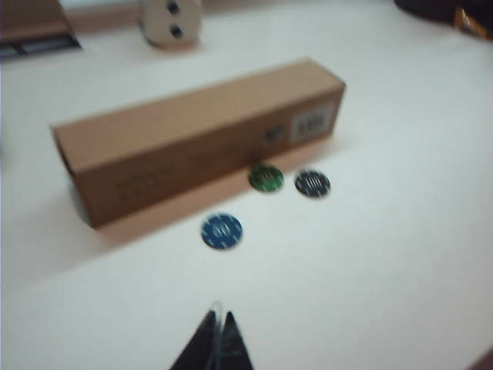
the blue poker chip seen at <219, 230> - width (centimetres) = 3.8
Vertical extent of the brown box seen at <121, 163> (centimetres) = 6.9
